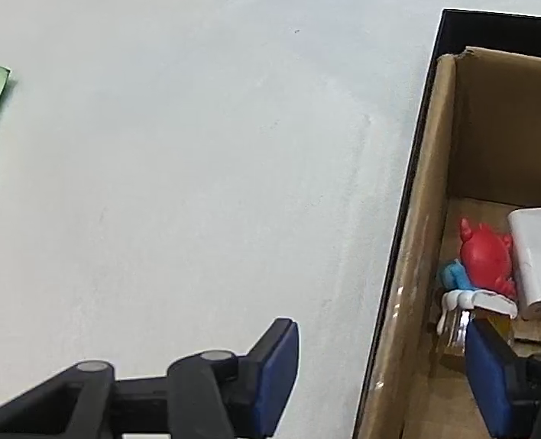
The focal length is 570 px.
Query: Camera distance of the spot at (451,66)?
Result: It's 7.6 inches away.
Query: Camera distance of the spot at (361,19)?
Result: It's 14.4 inches away.
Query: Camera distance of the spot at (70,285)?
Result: It's 11.9 inches away.
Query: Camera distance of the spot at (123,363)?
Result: It's 10.6 inches away.
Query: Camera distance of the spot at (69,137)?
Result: It's 14.5 inches away.
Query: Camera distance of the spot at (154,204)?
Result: It's 12.5 inches away.
